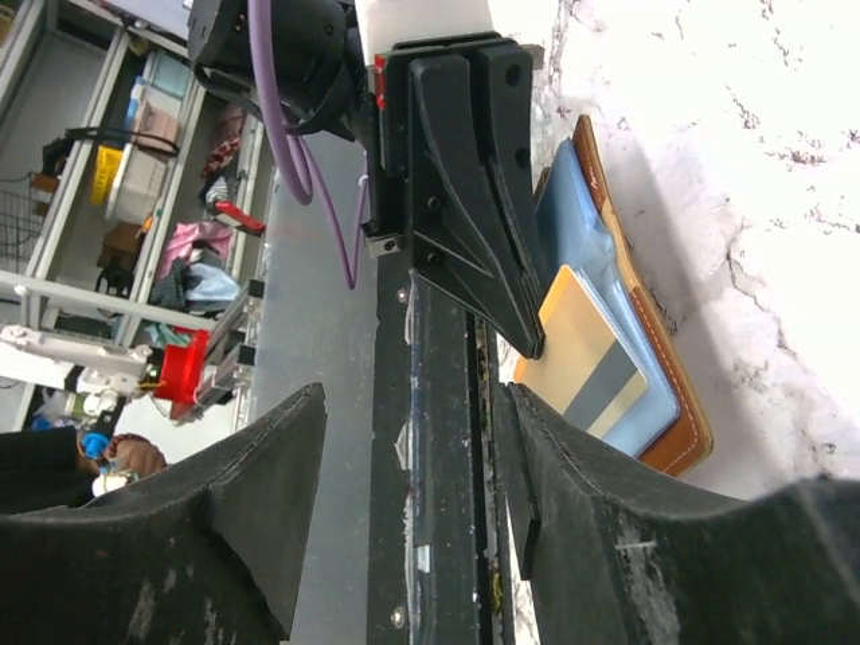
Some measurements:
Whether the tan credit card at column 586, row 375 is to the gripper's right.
Yes
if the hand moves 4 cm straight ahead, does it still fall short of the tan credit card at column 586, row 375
No
